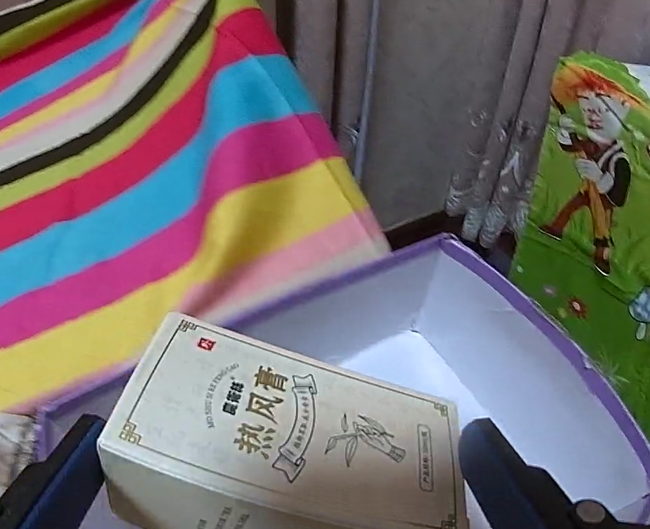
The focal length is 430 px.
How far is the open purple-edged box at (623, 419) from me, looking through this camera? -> 209 millimetres
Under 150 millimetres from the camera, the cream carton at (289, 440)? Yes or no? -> yes
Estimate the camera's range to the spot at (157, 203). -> 303 millimetres
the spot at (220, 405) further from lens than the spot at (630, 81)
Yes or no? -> no
